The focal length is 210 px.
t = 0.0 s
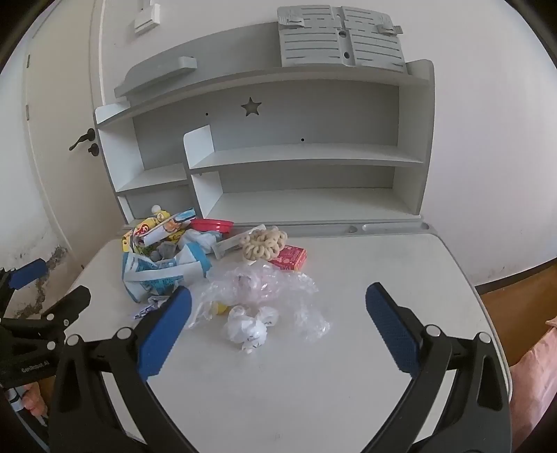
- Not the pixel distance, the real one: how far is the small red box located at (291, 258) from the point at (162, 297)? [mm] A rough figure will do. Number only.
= 191
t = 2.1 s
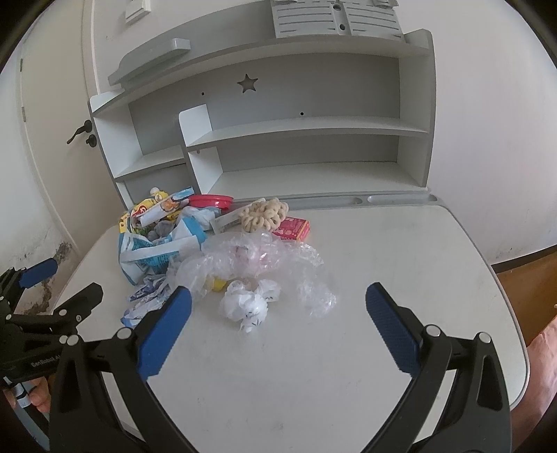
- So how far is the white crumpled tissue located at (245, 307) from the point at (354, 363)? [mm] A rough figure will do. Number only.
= 112
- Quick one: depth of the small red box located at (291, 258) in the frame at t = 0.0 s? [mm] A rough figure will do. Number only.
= 308
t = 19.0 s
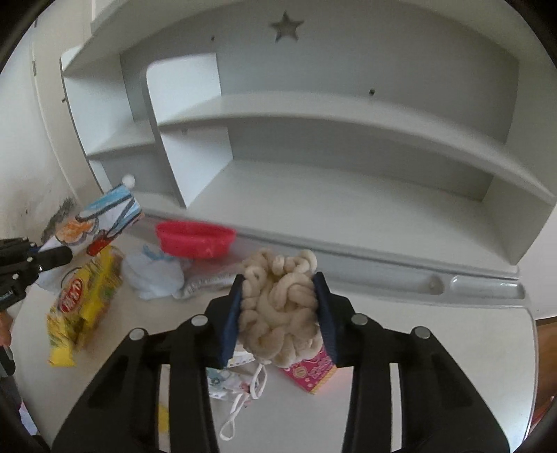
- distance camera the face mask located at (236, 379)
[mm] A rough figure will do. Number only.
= 122
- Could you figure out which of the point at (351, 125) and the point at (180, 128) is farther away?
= point at (180, 128)
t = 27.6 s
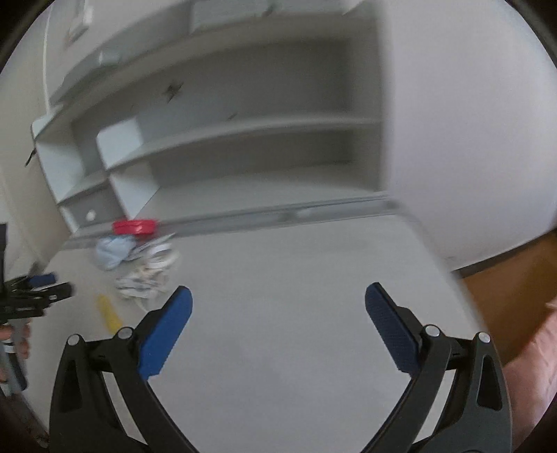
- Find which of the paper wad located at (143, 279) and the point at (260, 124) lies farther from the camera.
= point at (260, 124)
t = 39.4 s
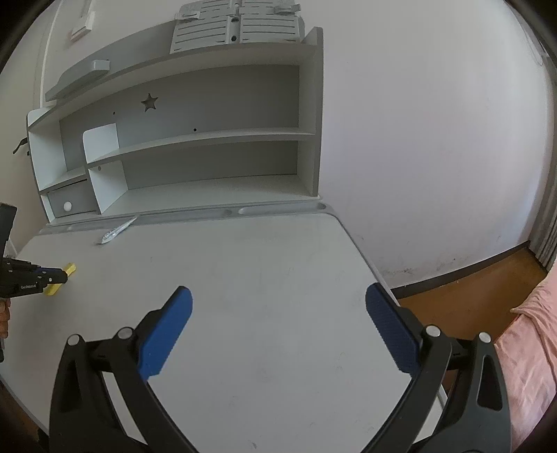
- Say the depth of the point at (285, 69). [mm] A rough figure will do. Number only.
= 396
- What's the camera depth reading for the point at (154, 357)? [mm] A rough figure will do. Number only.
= 64
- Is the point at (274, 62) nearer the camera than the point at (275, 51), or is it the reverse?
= point at (275, 51)
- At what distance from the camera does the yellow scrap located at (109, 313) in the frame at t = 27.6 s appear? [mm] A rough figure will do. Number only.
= 187
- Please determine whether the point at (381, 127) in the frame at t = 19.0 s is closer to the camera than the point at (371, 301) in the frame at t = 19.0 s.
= Yes.
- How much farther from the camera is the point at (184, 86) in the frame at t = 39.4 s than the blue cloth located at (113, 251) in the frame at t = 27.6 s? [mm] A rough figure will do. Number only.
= 137
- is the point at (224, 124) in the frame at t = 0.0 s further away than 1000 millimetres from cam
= No.
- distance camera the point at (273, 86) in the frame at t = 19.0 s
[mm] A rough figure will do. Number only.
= 262
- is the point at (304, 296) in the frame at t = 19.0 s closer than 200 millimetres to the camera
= Yes.
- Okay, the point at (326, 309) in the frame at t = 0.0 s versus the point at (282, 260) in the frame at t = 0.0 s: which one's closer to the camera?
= point at (326, 309) in the frame at t = 0.0 s
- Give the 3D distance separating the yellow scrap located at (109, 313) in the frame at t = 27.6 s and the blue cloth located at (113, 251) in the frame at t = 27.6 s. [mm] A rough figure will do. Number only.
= 101
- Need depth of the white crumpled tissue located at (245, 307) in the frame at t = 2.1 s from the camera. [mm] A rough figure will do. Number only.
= 188
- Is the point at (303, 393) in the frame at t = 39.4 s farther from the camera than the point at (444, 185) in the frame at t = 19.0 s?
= No.
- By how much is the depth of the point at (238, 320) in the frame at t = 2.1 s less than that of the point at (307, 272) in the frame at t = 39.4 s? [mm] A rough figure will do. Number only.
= 51
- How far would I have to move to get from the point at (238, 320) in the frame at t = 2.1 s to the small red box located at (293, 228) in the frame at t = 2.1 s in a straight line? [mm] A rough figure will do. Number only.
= 151
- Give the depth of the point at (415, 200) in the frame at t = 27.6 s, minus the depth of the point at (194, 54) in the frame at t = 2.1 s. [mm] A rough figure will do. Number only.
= 219
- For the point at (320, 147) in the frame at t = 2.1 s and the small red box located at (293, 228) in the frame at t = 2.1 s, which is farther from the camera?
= point at (320, 147) in the frame at t = 2.1 s
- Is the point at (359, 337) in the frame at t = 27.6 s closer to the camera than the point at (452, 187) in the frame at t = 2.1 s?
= Yes.
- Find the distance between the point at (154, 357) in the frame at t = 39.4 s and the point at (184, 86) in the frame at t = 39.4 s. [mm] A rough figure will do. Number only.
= 529
